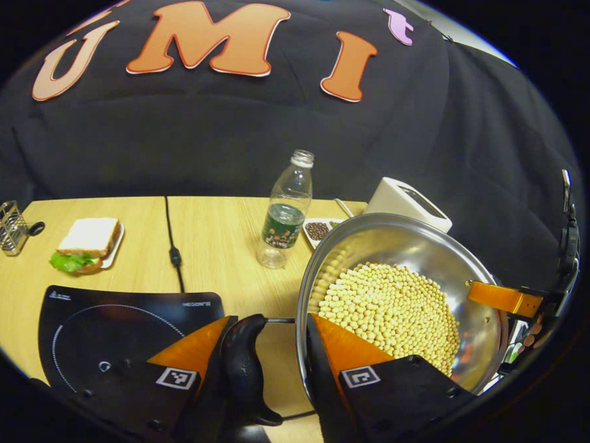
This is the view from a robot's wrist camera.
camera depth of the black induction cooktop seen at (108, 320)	13.7 cm
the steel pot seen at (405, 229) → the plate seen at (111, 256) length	42.9 cm
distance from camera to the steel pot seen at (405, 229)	21.1 cm
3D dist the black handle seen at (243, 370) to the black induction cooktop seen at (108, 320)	19.3 cm
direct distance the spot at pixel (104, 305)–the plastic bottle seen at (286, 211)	28.1 cm
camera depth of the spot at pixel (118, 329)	13.5 cm
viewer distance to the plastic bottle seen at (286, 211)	29.4 cm
